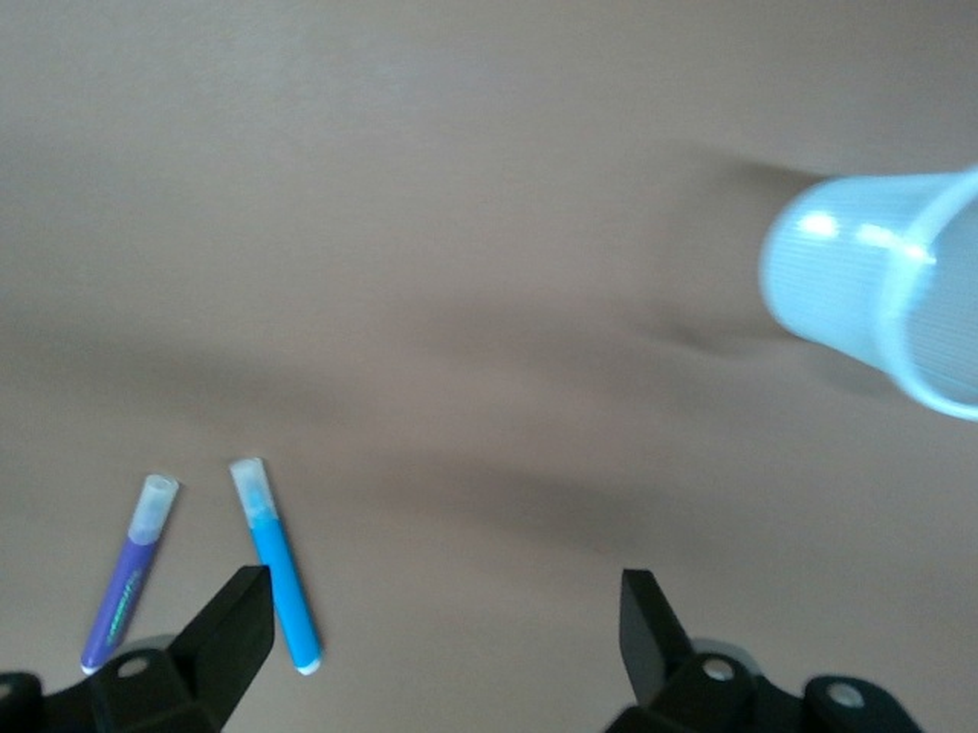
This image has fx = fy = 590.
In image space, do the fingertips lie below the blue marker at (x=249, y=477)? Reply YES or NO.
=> YES
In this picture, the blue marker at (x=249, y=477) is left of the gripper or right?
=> left
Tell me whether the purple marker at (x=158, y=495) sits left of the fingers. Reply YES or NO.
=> YES
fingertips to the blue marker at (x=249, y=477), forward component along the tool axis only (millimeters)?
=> around 148 mm
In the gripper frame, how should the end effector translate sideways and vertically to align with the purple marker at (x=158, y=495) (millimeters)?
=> left: 165 mm, then down: 24 mm
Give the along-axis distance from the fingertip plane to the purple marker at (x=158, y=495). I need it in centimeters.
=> around 14.7 cm
